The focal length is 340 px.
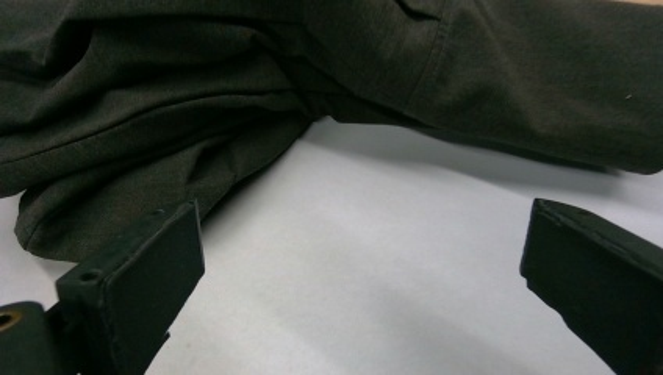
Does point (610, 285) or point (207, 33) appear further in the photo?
point (207, 33)

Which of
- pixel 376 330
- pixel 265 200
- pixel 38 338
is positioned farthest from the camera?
pixel 265 200

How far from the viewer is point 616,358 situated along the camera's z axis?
0.221ft

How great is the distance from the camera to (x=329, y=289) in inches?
6.08

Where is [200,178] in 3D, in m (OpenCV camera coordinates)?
(-0.065, -0.004, 0.170)

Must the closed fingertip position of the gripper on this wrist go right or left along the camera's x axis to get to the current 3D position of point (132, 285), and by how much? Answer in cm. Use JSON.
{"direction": "left", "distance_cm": 4.6}

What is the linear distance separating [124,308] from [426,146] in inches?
7.06

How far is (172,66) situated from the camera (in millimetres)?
162

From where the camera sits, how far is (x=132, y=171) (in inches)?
6.67

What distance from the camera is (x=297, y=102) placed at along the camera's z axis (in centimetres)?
20.4

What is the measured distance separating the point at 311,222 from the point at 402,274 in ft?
0.175

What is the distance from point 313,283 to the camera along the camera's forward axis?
15.7 centimetres

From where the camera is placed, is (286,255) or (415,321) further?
(286,255)

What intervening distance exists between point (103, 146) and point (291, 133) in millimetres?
99

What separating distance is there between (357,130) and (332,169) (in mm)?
37

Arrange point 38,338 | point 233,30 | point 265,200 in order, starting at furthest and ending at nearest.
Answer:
point 265,200 → point 233,30 → point 38,338

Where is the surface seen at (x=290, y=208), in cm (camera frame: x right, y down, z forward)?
(-2.2, 1.2, 18.6)

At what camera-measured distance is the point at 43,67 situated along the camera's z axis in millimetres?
166

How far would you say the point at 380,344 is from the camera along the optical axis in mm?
137

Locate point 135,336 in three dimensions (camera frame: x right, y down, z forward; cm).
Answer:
(-3.7, 2.8, 6.4)

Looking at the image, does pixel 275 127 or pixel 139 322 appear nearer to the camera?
pixel 139 322

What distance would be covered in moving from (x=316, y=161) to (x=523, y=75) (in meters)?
0.119

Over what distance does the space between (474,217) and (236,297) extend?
0.399ft

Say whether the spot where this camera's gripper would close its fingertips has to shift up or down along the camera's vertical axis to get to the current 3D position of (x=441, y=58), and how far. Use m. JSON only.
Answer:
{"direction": "up", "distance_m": 0.069}

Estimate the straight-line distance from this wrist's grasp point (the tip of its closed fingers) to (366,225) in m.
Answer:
0.064

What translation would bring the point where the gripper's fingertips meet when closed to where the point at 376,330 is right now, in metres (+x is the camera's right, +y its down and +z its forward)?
(0.010, 0.053, 0.029)

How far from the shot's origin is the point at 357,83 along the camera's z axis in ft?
0.595
